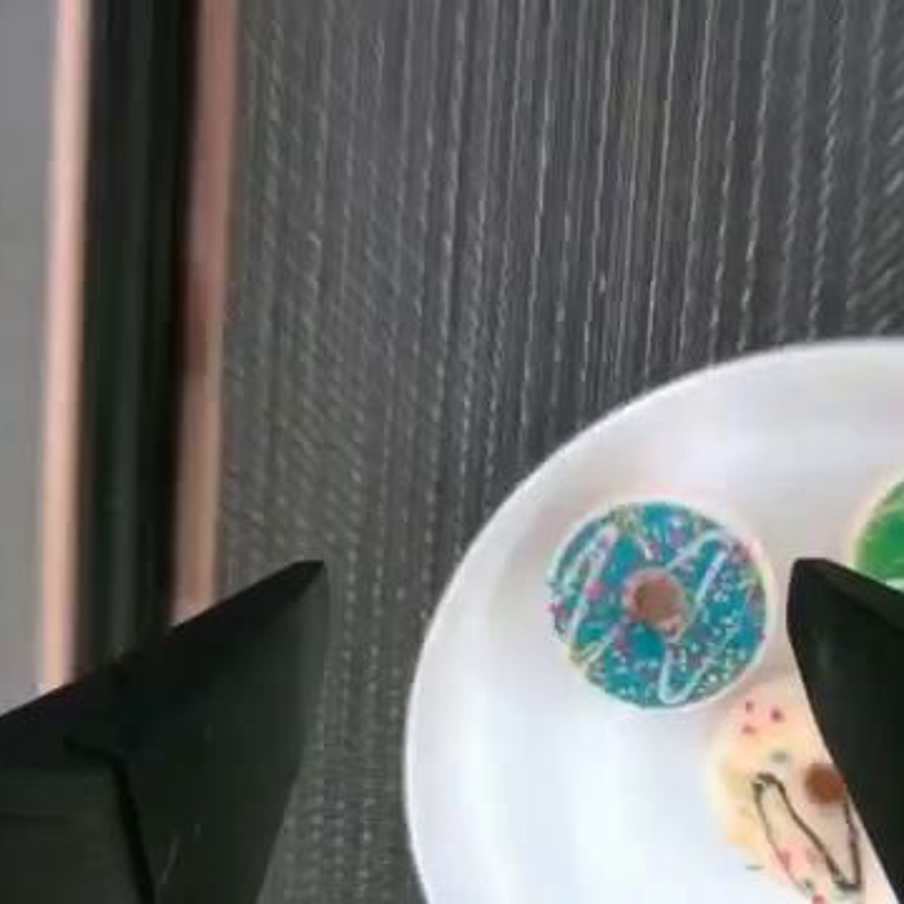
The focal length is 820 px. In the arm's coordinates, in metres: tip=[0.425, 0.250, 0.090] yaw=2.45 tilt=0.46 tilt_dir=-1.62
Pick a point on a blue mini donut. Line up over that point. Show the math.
Blue mini donut: pixel (666, 664)
Where the gripper would land: (624, 557)
Gap right in the picture ≈ 0.009 m
Gap up in the picture ≈ -0.021 m
Picture right, in the arm's axes = (cos(yaw), sin(yaw)) = (cos(2.45), sin(2.45)) = (-0.770, 0.638)
Picture up, in the arm's axes = (-sin(yaw), cos(yaw)) = (-0.638, -0.770)
Move = gap right * picture right + gap up * picture up = 0.009 * (-0.770, 0.638) + (-0.021) * (-0.638, -0.770) = (0.006, 0.022) m
Goal = tip + move = (0.425, 0.250) + (0.006, 0.022) = (0.431, 0.272) m
Length of the move = sqrt(0.006^2 + 0.022^2) = 0.023 m
Lined up before the move (within 0.02 m)? 0.023 >= 0.02, so no
